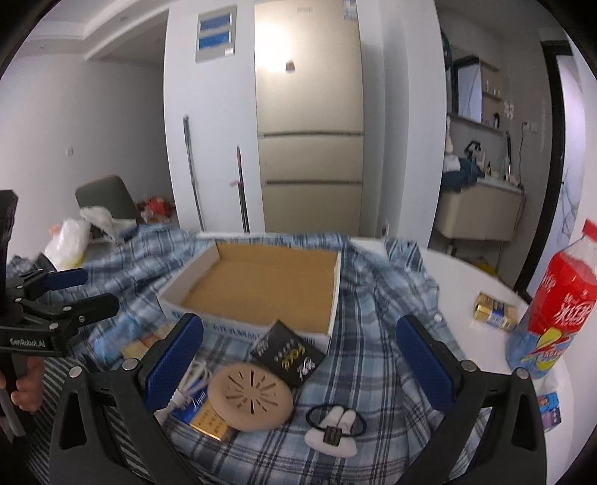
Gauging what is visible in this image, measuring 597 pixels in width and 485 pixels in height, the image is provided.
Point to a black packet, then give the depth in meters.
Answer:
(287, 353), 0.210 meters

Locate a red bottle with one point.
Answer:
[556,310]

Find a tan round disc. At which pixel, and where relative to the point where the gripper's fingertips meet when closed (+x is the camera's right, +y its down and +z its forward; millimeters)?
(251, 396), offset (-44, 100, 48)

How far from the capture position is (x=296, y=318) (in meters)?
0.308

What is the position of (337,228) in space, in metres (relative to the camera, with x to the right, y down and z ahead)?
(0.218, -0.111, 1.229)

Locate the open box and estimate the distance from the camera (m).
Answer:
(243, 325), 0.248 m

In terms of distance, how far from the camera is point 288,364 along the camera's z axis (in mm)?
206

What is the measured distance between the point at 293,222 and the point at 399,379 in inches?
42.66

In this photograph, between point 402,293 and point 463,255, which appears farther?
point 463,255

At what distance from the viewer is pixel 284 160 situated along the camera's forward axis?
3.559 ft

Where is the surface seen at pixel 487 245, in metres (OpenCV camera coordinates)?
(1.819, -0.038, 1.645)

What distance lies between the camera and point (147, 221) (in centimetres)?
232.2

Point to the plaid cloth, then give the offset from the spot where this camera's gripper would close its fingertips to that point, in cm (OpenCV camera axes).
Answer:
[373, 336], offset (9.8, 7.6, 14.2)

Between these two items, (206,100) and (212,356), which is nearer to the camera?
(212,356)

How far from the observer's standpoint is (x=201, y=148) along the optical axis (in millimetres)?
1550

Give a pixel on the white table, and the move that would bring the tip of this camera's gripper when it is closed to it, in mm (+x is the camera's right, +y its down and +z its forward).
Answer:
(466,291), offset (313, 42, 206)

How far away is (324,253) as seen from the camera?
0.390 m

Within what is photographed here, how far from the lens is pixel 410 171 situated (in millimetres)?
1110

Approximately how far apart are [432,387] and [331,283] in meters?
0.310

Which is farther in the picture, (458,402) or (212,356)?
(212,356)

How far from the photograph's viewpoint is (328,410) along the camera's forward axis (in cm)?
18.7

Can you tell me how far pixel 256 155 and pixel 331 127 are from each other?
0.740 meters

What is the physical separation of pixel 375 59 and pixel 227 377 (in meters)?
1.859
